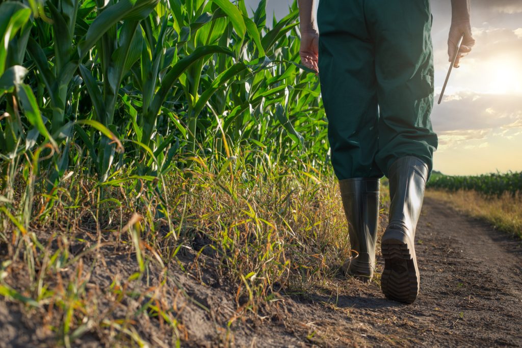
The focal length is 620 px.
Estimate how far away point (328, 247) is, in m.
2.37
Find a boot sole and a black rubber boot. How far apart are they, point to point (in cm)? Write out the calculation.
Boot sole: pixel (399, 268), depth ~ 191.4 cm
Black rubber boot: pixel (403, 229), depth ~ 191.1 cm
Offset across the image ~ 12.1 cm
Depth offset = 191.4 - 191.1 = 0.3 cm
Total distance = sqrt(offset across the image**2 + depth offset**2) = sqrt(12.1**2 + 0.3**2) = 12.1 cm
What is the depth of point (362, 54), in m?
2.23
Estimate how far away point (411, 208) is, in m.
2.01
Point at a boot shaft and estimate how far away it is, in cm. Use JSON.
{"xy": [407, 192], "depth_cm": 201.4}
